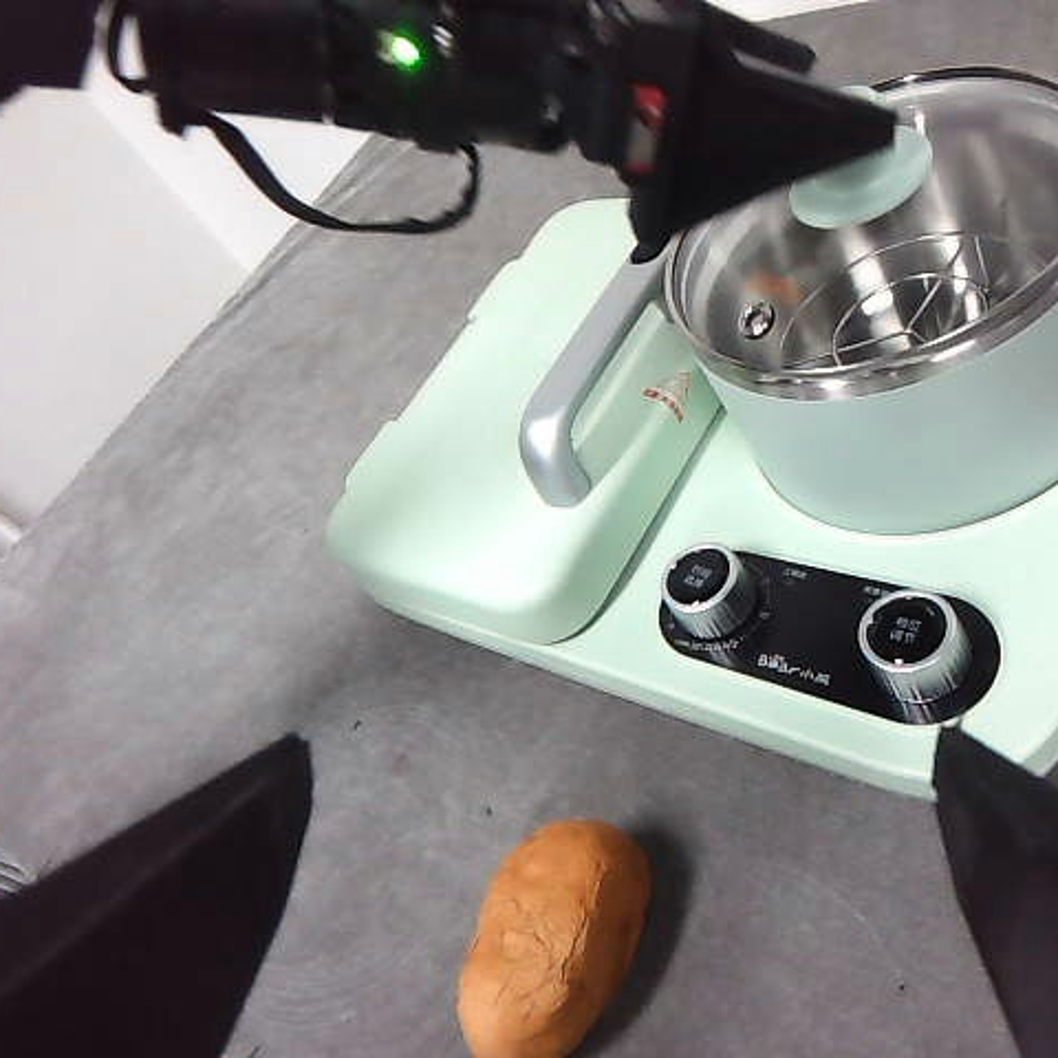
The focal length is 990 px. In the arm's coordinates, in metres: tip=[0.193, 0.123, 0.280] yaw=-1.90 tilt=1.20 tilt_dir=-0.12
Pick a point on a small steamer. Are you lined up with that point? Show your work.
Small steamer: at (935, 422)
Spot straight below the gripper: below the picture
Offset right in the picture ≈ 0.044 m
Offset up in the picture ≈ 0.188 m
Picture right, in the arm's axes = (cos(yaw), sin(yaw)) = (cos(-1.90), sin(-1.90)) = (-0.323, -0.946)
Picture up, in the arm's axes = (-sin(yaw), cos(yaw)) = (0.946, -0.323)
Move = offset right × picture right + offset up × picture up = 0.044 × (-0.323, -0.946) + 0.188 × (0.946, -0.323) = (0.164, -0.102) m
Target = tip + move = (0.193, 0.123) + (0.164, -0.102) = (0.357, 0.021) m
Distance to move = √(0.164² + (-0.102)²) = 0.193 m
Lined up (within 0.02 m)? 0.193 ≥ 0.02, so no
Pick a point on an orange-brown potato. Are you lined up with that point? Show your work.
Orange-brown potato: at (554, 937)
Spot straight below the gripper: below the picture
Offset right in the picture ≈ -0.138 m
Offset up in the picture ≈ 0.080 m
Picture right, in the arm's axes = (cos(yaw), sin(yaw)) = (cos(-1.90), sin(-1.90)) = (-0.323, -0.946)
Picture up, in the arm's axes = (-sin(yaw), cos(yaw)) = (0.946, -0.323)
Move = offset right × picture right + offset up × picture up = -0.138 × (-0.323, -0.946) + 0.080 × (0.946, -0.323) = (0.120, 0.105) m
Target = tip + move = (0.193, 0.123) + (0.120, 0.105) = (0.313, 0.228) m
Distance to move = √(0.120² + 0.105²) = 0.159 m
Lined up (within 0.02 m)? 0.159 ≥ 0.02, so no
